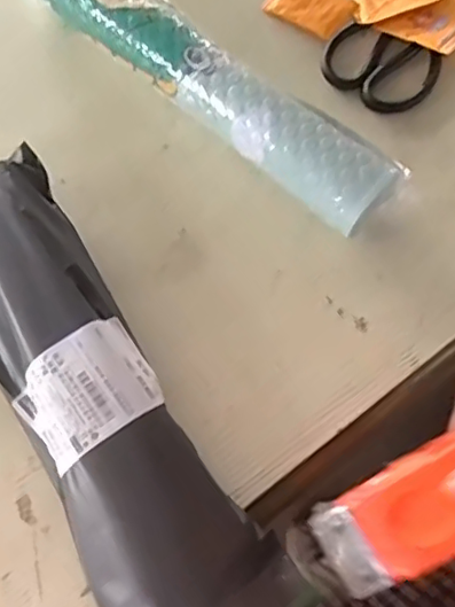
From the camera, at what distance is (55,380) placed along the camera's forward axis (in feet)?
1.461

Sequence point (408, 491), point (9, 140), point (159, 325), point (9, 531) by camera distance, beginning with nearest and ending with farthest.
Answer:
1. point (408, 491)
2. point (9, 531)
3. point (159, 325)
4. point (9, 140)

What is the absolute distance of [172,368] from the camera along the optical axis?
0.521 m

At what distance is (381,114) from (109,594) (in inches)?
18.24

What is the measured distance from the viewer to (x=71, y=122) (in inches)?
23.63

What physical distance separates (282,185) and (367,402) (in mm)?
193

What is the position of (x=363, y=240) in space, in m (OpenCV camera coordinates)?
(0.113, -0.052, 0.550)

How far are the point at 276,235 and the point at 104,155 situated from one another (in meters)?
0.173

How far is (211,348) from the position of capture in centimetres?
53.0

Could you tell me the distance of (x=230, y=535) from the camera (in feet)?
1.424

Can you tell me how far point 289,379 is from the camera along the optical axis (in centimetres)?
51.9

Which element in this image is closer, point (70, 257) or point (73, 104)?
point (70, 257)

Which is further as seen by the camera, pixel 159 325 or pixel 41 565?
pixel 159 325

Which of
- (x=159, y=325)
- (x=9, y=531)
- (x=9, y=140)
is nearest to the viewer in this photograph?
(x=9, y=531)

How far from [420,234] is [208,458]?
256 millimetres

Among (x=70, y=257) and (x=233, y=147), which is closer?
(x=70, y=257)

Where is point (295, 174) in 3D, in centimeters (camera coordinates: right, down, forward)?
(5.5, -10.5, 54.0)

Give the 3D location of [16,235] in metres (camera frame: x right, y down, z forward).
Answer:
(-0.157, -0.050, 0.482)

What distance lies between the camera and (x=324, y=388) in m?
0.514

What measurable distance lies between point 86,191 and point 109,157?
3.9 centimetres

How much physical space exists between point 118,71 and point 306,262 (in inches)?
10.08

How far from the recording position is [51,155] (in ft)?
1.921

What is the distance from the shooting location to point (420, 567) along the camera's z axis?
411 mm
